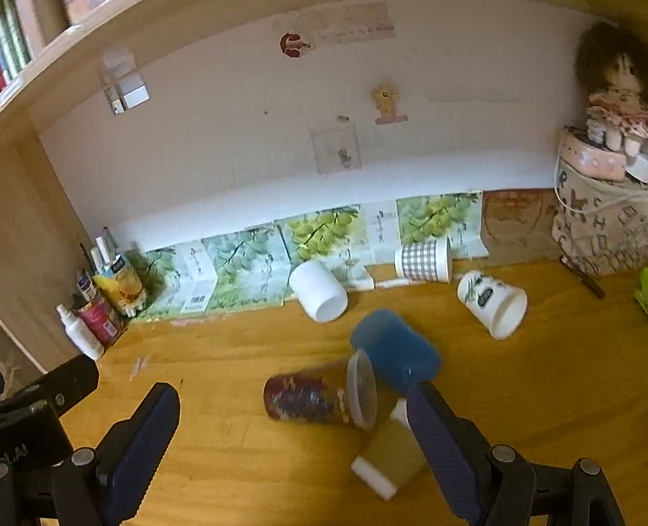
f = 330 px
which is nearer, the surface at column 407, row 444 or the surface at column 94, row 461
surface at column 94, row 461
Depth ordering question: the surface at column 250, row 24 in front of the surface at column 532, row 130 relative to the camera? Write 1 for yes and 0 for no.
1
what's the real distance the surface at column 238, row 296 to the surface at column 250, row 24
Give it in inches. Leave out the unit.
18.4
How far does the surface at column 407, row 444 sit from the surface at column 176, row 328, in inches? Leave out the unit.
18.0
Length of the straight line joining the surface at column 94, row 461 and the surface at column 77, row 317, in inches? Leave out the unit.
23.6
